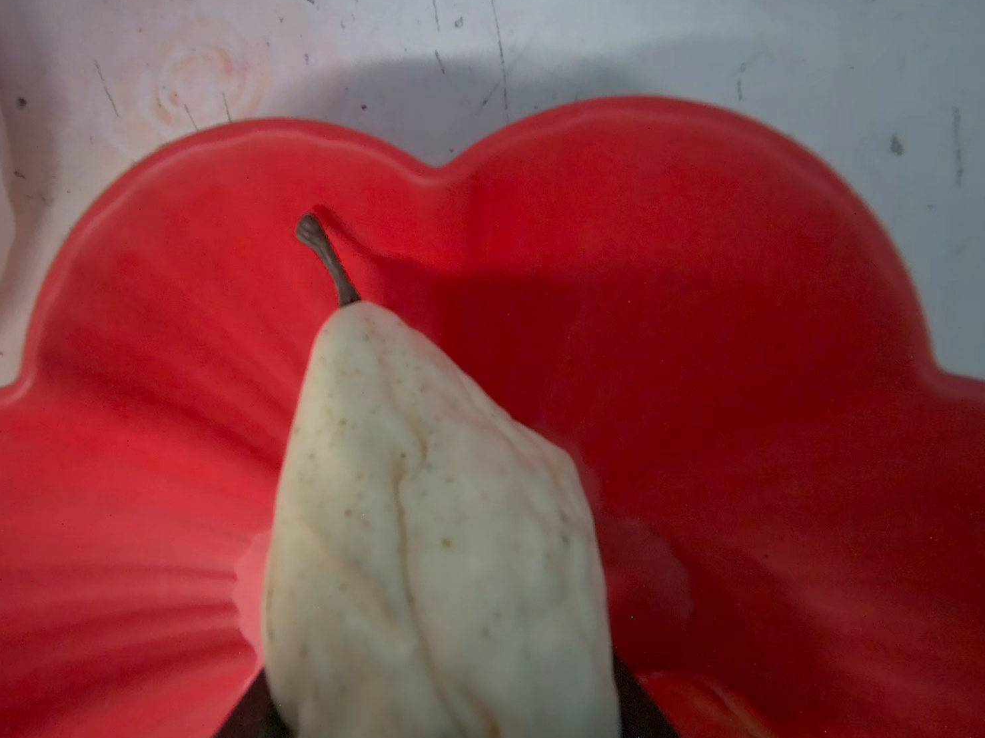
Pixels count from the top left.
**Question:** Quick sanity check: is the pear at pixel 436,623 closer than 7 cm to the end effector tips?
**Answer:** Yes.

